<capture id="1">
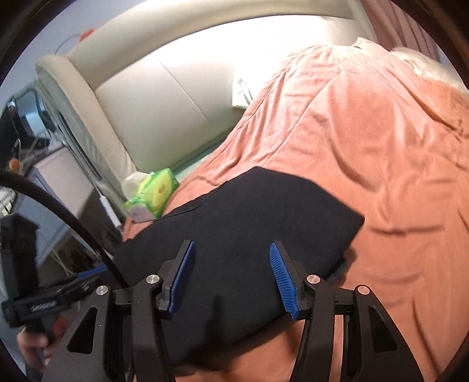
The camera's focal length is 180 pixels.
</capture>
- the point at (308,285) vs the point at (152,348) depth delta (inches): 1.3
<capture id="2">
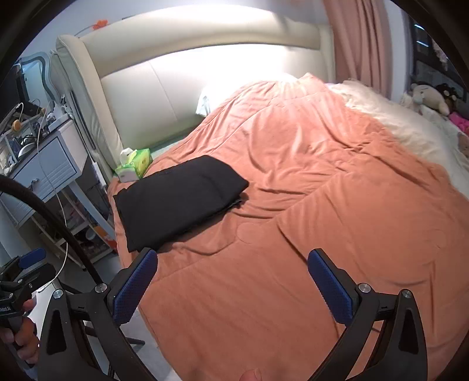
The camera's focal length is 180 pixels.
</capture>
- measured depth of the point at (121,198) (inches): 20.3
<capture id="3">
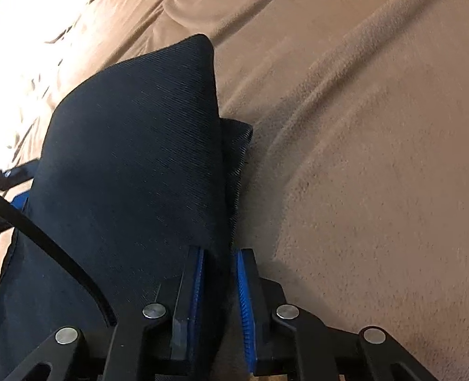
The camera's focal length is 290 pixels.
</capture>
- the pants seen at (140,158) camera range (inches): 5.6
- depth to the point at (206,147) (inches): 5.2
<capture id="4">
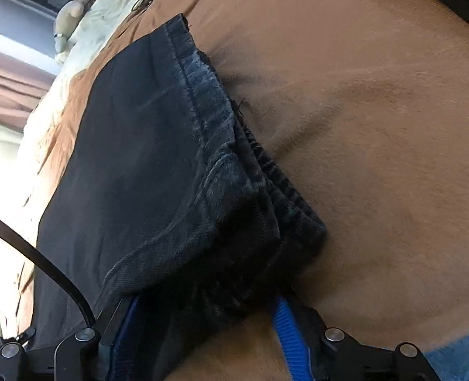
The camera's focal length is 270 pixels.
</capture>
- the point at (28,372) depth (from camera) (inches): 2.1
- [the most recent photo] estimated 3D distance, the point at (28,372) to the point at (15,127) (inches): 77.6
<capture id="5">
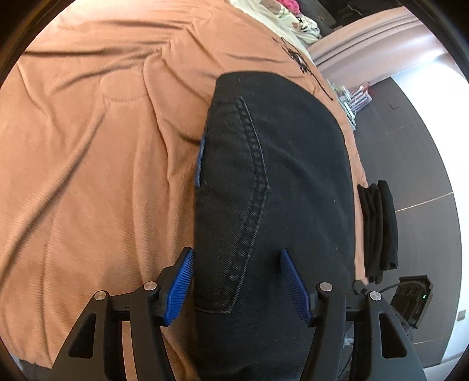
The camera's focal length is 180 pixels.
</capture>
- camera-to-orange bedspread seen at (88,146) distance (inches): 3.6
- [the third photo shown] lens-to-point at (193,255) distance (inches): 4.5
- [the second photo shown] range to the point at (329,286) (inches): 3.3
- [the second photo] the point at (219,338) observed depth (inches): 9.7
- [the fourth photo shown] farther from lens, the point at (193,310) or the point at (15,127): point at (15,127)
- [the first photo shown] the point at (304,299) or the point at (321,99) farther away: point at (321,99)
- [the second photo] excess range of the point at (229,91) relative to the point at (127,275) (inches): 25.5
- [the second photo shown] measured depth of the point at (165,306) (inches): 11.8
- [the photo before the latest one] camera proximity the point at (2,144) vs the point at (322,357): point at (322,357)
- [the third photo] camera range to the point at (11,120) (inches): 20.5
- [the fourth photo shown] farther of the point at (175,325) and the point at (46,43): point at (46,43)
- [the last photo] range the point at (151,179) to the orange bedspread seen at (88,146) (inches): 2.2
